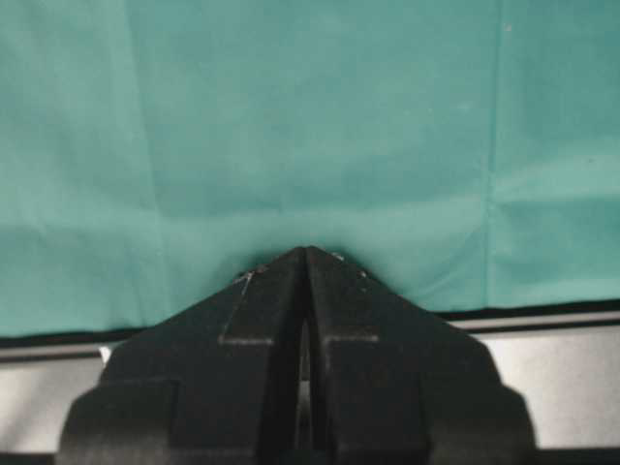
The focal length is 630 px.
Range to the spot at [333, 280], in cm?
12.3
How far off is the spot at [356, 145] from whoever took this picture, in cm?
42.9
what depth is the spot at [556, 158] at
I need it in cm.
43.1
